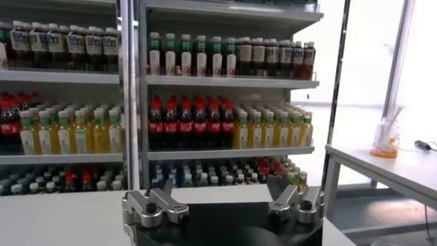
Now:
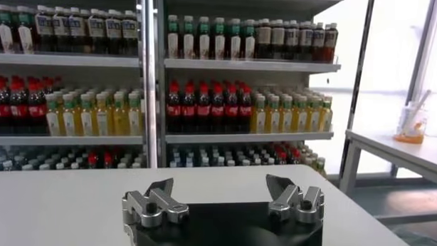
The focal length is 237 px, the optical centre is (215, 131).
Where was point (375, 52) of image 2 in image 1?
[352, 68]
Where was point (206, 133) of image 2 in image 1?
[188, 150]
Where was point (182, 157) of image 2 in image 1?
[165, 174]
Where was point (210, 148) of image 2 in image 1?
[193, 164]
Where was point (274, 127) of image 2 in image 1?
[256, 142]
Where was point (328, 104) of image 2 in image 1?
[308, 119]
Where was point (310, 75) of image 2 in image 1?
[291, 91]
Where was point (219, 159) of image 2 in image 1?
[202, 175]
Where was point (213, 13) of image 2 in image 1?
[194, 31]
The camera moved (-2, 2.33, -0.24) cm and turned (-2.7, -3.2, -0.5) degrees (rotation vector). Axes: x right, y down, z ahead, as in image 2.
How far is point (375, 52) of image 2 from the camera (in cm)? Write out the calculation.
In image 1: (352, 68)
Lens distortion: small
Corrected for the turn = (352, 68) rotated by (2.7, 3.2, 0.5) degrees = (373, 55)
Parallax in y = 55 - 52 = 3 px, too small to triangulate
Depth by eye ≈ 181.3 cm
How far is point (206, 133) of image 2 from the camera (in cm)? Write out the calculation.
In image 1: (188, 150)
Lens distortion: small
Corrected for the turn = (188, 150) rotated by (2.7, 3.2, 0.5) degrees = (201, 139)
Parallax in y = 139 - 133 = 6 px, too small to triangulate
Depth by eye ≈ 116.9 cm
